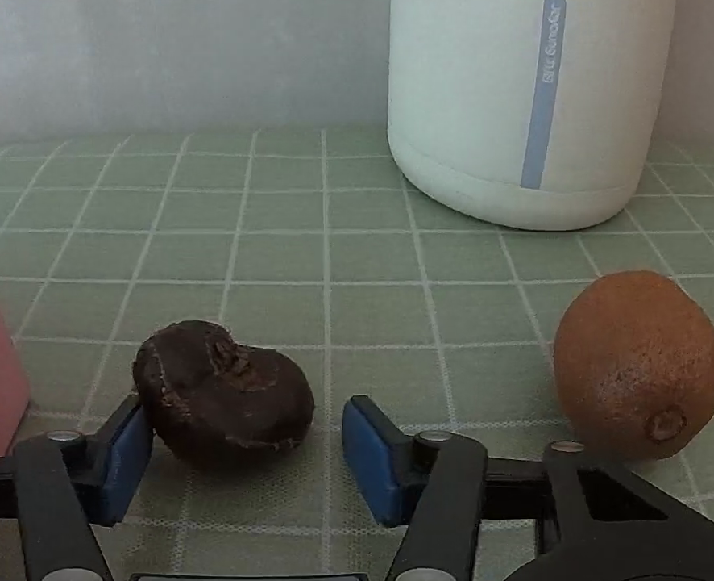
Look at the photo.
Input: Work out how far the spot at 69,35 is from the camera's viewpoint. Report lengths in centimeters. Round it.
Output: 30 cm.
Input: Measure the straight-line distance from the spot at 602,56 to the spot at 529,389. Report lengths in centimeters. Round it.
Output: 12 cm.
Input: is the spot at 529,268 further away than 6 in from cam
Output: Yep.
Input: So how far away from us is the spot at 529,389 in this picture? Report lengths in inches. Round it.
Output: 7 in.
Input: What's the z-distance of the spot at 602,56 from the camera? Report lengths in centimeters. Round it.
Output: 20 cm.
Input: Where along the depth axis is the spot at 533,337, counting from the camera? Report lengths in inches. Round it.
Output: 8 in.
